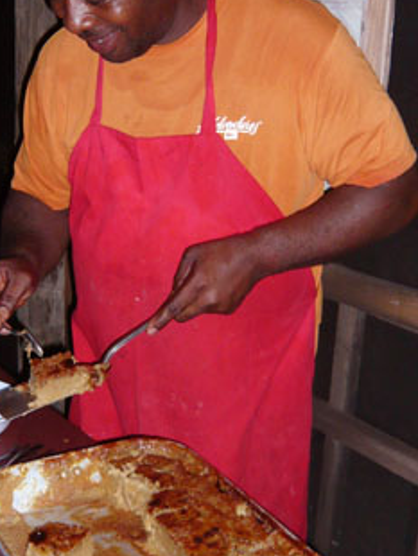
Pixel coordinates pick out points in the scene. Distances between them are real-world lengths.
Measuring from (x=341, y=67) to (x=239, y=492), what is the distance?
106 centimetres

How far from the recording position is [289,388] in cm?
233

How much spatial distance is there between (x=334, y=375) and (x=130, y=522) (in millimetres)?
1329

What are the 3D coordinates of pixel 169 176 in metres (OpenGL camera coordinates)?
(-0.10, 0.26, -2.18)

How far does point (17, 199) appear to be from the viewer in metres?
2.56

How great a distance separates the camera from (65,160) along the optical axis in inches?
95.1

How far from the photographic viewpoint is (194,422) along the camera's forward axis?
2.30 meters

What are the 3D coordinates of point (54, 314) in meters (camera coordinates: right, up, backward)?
(-0.70, -0.17, -3.88)

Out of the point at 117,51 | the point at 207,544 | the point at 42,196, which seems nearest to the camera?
the point at 207,544

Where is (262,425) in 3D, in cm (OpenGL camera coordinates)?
(15, -40, -233)

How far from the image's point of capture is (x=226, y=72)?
2.16 metres

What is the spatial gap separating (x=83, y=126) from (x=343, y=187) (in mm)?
716

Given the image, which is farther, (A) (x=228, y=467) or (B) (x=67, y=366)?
(A) (x=228, y=467)

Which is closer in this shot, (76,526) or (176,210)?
(76,526)

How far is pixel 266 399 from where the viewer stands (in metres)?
2.32

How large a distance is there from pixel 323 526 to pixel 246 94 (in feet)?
5.14

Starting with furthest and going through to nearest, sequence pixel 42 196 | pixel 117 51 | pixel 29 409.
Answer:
pixel 42 196 → pixel 117 51 → pixel 29 409

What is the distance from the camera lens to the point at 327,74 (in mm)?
2062

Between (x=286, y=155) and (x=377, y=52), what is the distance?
1.60 ft

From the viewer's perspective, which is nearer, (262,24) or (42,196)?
(262,24)

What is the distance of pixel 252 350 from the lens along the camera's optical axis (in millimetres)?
2266

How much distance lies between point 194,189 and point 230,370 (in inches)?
19.0

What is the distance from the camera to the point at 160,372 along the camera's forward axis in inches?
90.0
